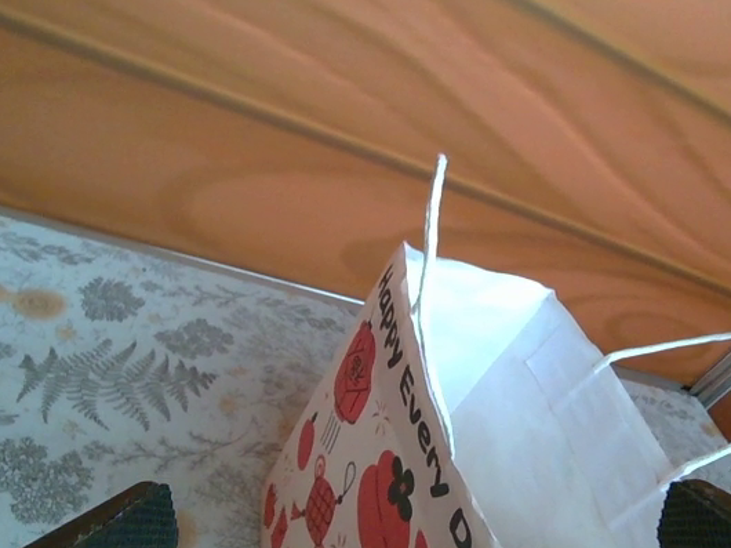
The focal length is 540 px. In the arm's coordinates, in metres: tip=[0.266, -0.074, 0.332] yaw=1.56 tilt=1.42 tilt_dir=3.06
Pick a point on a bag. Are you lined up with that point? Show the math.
Bag: at (468, 489)
Where the gripper would land if it went straight down: below the image
Offset right in the image ≈ 0.052 m
Offset up in the image ≈ 0.064 m
Image right, in the arm's axes = (cos(yaw), sin(yaw)) = (cos(1.56), sin(1.56)) = (0.011, 1.000)
Image up, in the arm's axes = (-sin(yaw), cos(yaw)) = (-1.000, 0.011)
Move = offset right × image right + offset up × image up = 0.052 × (0.011, 1.000) + 0.064 × (-1.000, 0.011) = (-0.063, 0.053) m
Goal = tip + move = (0.266, -0.074) + (-0.063, 0.053) = (0.203, -0.021) m
Length of the move = √((-0.063)² + 0.053²) = 0.082 m
Lined up (within 0.02 m)? 0.082 ≥ 0.02, so no
